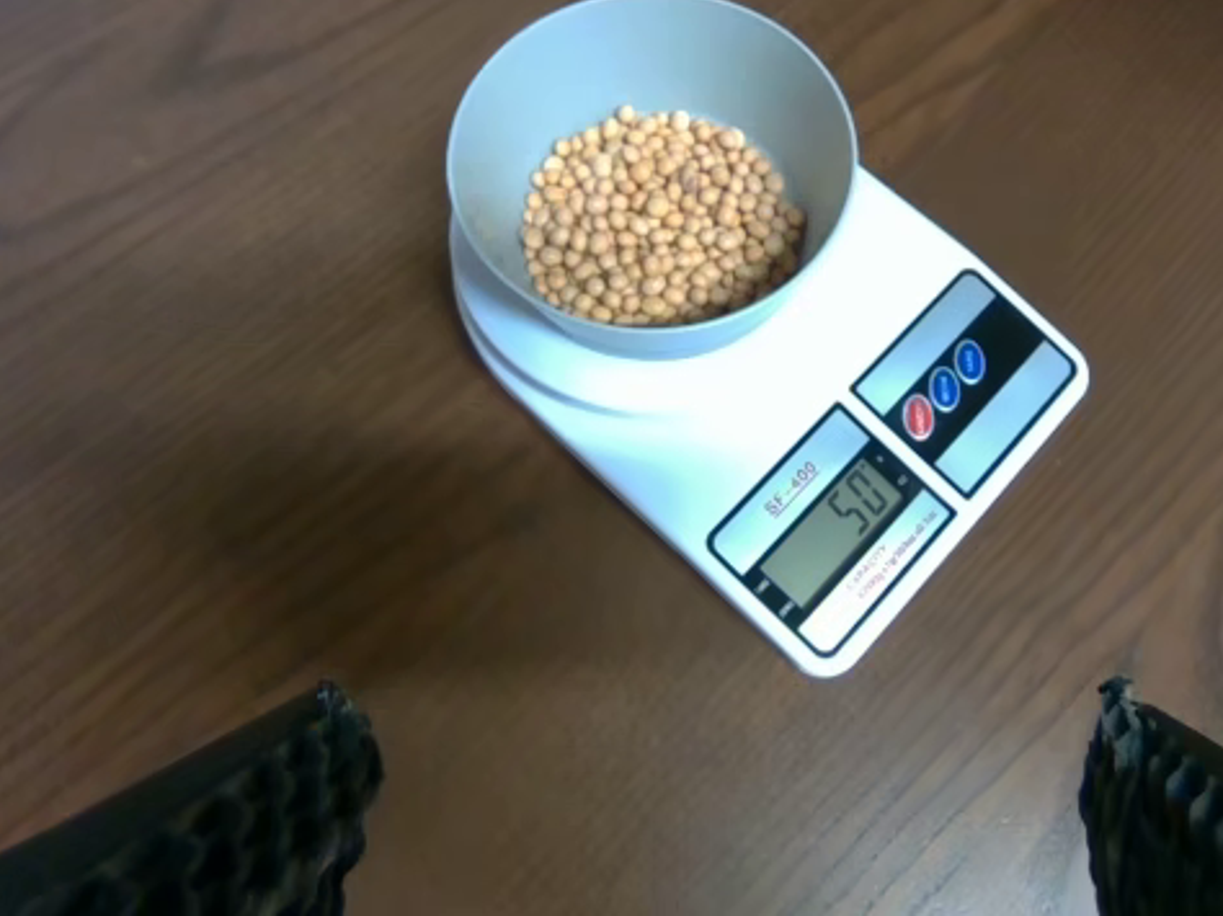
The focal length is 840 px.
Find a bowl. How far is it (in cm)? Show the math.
Position in the image: (659, 50)
Endpoints: (501, 47), (804, 280)
Size in pixels = sqrt((804 - 501)^2 + (280 - 47)^2) = 382 px
Actual size: about 11.8 cm
Depth = focal length * actual size / size in pixels = 840 * 11.8 / 382 = 25.9 cm
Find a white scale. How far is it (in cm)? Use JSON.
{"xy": [814, 450], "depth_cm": 28.4}
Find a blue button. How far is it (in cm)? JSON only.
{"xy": [968, 352], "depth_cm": 29.9}
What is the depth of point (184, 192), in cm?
33.3
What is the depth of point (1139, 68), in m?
0.366
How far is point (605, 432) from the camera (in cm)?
28.1
